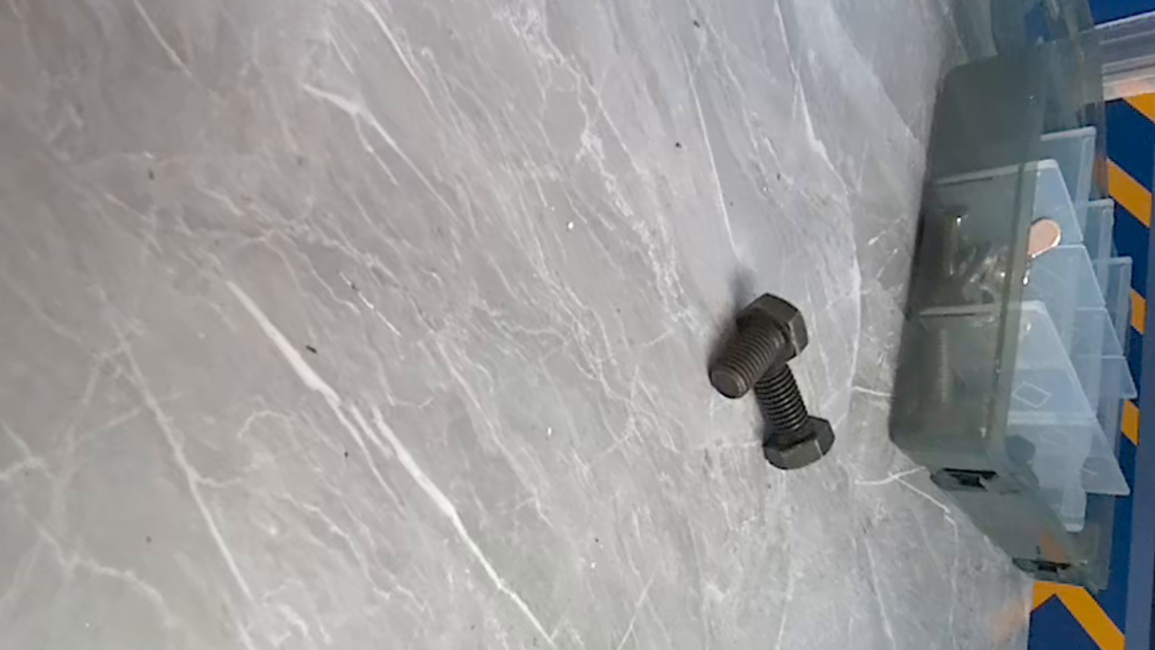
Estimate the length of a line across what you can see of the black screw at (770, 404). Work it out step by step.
Real size ≈ 6.0 cm
Endpoints: (745, 306), (787, 468)
Size in the image = sqrt((787 - 745)^2 + (468 - 306)^2) = 167 px
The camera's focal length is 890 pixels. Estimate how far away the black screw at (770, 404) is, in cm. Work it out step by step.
Distance from the camera = focal length * real size / size in the image = 890 * 6.0 / 167 = 32.0 cm
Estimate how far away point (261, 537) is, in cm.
17.4
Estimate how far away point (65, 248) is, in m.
0.14
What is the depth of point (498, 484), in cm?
22.3
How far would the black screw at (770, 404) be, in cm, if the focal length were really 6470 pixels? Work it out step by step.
Distance from the camera = focal length * real size / size in the image = 6470 * 6.0 / 167 = 232.5 cm
